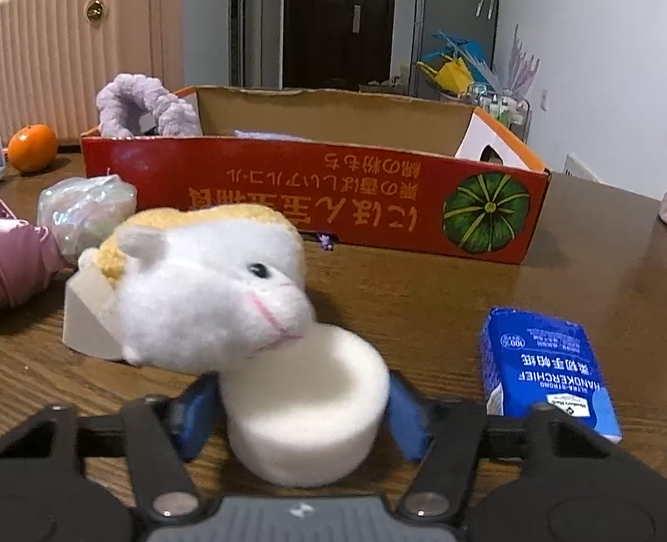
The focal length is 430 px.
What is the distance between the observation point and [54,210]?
0.695 feet

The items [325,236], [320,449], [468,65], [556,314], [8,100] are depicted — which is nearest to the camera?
[320,449]

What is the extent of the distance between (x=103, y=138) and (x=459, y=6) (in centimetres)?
280.5

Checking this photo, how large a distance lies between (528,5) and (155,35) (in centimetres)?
199.6

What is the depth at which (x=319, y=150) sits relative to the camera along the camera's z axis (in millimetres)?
247

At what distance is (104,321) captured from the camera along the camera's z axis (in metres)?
0.166

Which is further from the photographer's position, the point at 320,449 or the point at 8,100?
the point at 8,100

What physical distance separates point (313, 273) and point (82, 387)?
0.475 ft

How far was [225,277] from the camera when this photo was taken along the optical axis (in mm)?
116

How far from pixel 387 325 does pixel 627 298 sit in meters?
0.190

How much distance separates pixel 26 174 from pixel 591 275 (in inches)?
22.35

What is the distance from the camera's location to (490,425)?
9.1 centimetres

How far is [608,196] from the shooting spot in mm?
444

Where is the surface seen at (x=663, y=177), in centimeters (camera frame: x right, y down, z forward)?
(72.5, -20.6, 71.3)

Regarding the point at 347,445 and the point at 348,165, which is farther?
the point at 348,165

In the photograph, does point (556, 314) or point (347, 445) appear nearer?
point (347, 445)

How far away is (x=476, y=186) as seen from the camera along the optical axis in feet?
0.819

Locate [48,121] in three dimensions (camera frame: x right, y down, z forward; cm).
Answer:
(-35.2, -19.1, 42.5)

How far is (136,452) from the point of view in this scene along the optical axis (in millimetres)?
67

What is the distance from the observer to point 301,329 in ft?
0.380

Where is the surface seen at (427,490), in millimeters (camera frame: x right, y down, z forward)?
(16, 35, 61)

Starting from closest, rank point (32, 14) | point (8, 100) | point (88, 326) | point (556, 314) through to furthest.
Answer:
point (88, 326) < point (556, 314) < point (32, 14) < point (8, 100)

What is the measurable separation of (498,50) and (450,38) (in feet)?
1.094
